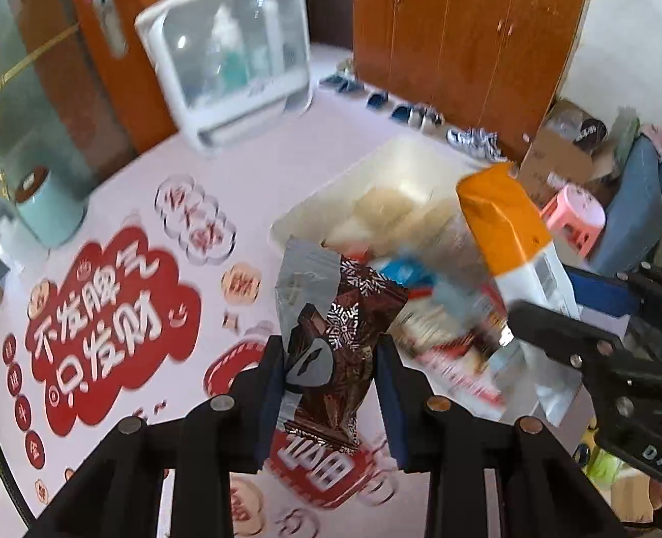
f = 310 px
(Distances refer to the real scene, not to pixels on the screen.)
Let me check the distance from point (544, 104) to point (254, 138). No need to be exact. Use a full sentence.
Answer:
The distance separating point (544, 104) and point (254, 138) is roughly 150 centimeters.
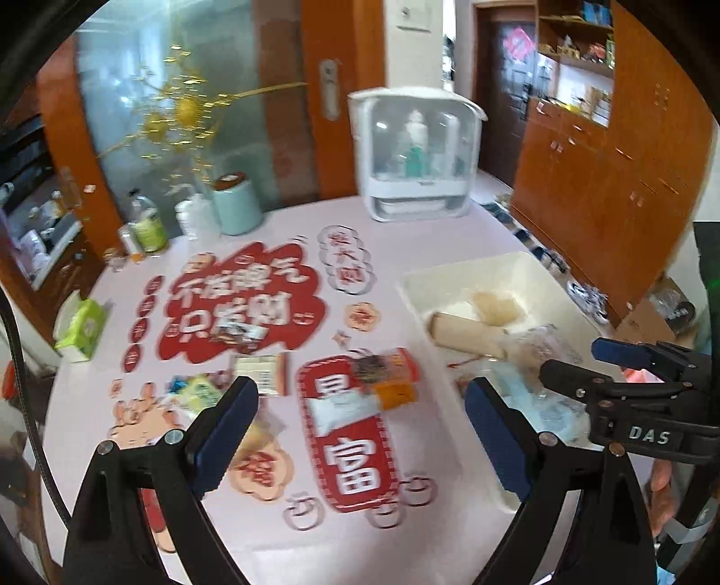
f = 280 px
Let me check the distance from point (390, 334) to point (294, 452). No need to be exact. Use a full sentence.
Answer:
The distance separating point (390, 334) and point (294, 452) is roughly 21 centimeters.
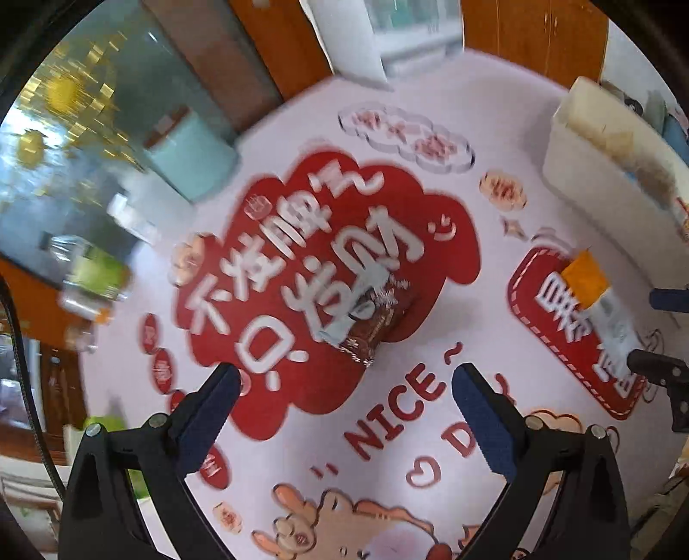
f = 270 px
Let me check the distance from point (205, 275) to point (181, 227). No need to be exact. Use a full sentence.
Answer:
The distance separating point (205, 275) and point (181, 227) is roughly 12 centimeters.
